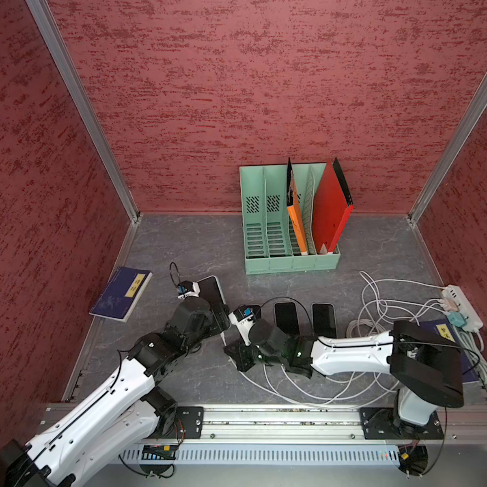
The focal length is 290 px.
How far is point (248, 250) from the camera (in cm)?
110.7
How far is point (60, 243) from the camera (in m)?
0.81
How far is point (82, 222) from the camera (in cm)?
92.5
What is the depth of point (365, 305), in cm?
95.3
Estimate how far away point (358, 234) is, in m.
1.18
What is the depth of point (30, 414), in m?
0.72
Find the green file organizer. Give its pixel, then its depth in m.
(271, 246), 1.128 m
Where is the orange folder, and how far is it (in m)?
(292, 205), 0.829 m
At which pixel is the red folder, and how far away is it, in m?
(330, 223), 0.925 m
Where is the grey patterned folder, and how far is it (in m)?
(310, 183), 1.049 m
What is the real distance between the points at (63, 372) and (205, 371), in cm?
40.7
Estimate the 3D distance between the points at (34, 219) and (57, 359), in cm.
39.4
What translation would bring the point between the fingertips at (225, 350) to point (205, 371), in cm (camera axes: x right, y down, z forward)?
-6.0, 7.5, 4.7
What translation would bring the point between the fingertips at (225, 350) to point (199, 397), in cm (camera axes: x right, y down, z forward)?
-6.8, 12.6, 0.1
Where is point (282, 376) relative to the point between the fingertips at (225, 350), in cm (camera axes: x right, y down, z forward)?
15.8, 8.7, 3.7
